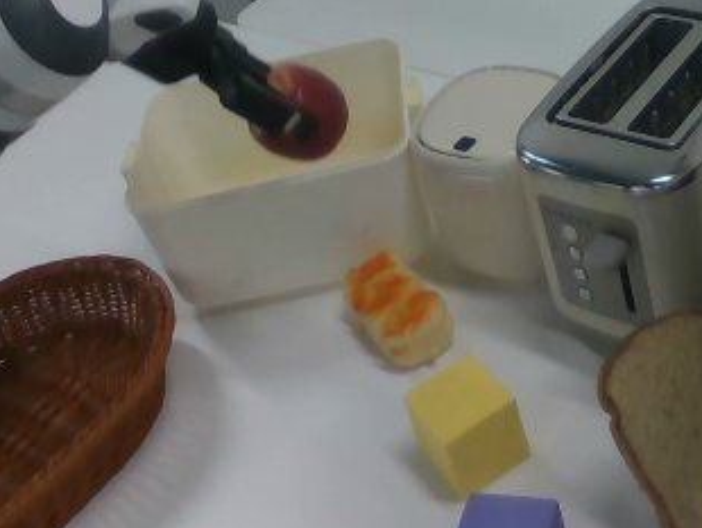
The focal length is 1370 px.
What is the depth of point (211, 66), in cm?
103.8
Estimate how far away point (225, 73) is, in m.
1.04
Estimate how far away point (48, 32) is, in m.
0.85
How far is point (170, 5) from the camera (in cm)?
94.7
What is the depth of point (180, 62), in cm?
102.3
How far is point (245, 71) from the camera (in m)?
1.07
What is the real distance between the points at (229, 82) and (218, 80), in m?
0.01
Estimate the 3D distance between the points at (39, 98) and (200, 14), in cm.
17.9
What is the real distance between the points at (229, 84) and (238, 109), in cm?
2.0
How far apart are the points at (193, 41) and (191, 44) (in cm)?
0.2
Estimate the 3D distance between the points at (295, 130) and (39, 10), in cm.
28.5
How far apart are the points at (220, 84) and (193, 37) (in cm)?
4.2
